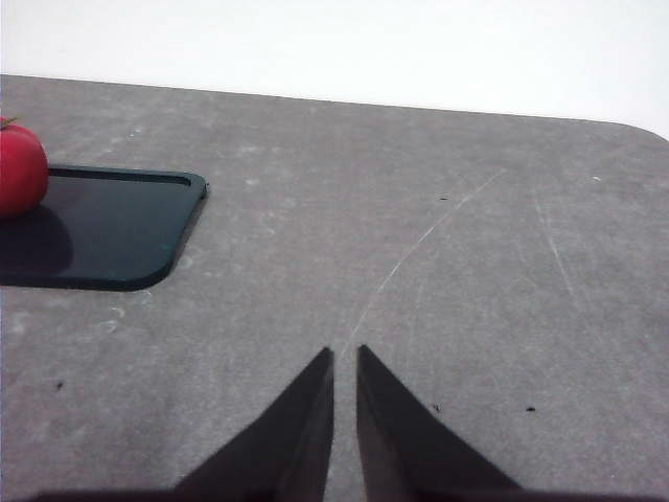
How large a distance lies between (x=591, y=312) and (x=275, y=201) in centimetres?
26.8

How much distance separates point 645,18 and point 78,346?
76.5 cm

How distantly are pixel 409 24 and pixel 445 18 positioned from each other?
49 mm

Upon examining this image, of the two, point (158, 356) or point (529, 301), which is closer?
point (158, 356)

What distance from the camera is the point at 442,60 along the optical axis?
0.664m

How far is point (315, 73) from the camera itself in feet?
2.198

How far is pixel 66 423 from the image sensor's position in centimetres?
22.6

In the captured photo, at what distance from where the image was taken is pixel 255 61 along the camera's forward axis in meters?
0.659

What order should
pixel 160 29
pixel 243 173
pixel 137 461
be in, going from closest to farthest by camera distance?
pixel 137 461
pixel 243 173
pixel 160 29

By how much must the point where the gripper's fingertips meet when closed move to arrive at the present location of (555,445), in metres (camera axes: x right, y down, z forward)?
(0.107, 0.070, 0.118)

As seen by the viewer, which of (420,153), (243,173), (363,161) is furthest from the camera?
(420,153)

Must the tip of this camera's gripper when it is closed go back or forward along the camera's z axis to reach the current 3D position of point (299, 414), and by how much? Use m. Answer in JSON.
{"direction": "back", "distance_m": 0.037}

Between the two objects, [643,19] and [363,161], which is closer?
[363,161]

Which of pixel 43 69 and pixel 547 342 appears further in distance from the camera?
pixel 43 69

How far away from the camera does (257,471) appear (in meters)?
0.070

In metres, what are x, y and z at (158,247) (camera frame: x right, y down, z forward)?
(-0.133, -0.002, 0.341)

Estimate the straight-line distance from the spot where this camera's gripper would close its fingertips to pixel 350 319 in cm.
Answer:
18.2

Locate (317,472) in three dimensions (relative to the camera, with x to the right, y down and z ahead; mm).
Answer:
(-5, 44, 95)

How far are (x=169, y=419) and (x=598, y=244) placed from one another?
1.212 feet

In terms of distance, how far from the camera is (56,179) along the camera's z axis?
0.414 metres

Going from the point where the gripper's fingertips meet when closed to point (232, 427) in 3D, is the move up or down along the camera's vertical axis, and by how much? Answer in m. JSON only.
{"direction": "down", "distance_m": 0.058}

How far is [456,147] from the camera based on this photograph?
57.9cm

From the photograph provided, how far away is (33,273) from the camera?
30.5 cm

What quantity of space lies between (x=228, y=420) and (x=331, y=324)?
0.294 feet

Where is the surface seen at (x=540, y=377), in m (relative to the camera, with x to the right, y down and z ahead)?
(0.117, 0.075, 0.279)

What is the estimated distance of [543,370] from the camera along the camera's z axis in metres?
0.284

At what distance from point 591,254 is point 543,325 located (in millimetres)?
120
